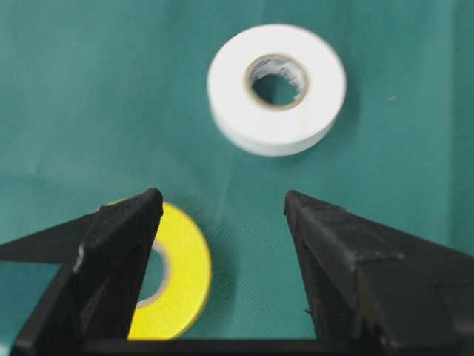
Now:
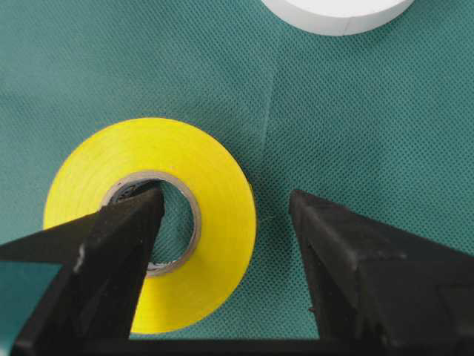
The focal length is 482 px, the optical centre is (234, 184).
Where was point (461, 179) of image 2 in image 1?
hidden
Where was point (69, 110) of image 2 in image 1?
[83, 194]
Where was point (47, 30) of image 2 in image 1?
[75, 139]
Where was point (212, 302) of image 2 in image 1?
[173, 328]
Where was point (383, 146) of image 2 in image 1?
hidden
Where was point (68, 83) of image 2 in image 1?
[85, 175]
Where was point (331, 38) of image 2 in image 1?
[266, 158]
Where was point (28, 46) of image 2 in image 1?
[60, 149]
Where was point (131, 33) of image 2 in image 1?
[133, 145]
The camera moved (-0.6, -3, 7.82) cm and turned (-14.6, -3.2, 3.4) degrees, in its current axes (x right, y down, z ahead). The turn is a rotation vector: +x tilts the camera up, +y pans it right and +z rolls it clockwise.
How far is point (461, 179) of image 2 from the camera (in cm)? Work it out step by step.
Match in image 1: hidden, so can't triangulate
Estimated depth ≈ 18.0 cm
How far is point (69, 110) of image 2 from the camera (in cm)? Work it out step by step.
Match in image 1: (83, 194)
Lens distortion: small
Corrected for the turn = (83, 194) rotated by (14.6, 3.2, -3.4) degrees = (106, 78)
Parallax in x = 106 - 69 = 37 px
Pixels from centre = 106 - 234 = -128 px
Depth = (focal length · move right - pixels from centre · move ahead) / parallax = (482 · (-0.6) - (-128) · 7.82) / 37 = (-289.2 - (-1000.96)) / 37 = 711.76 / 37 = 19.2 cm
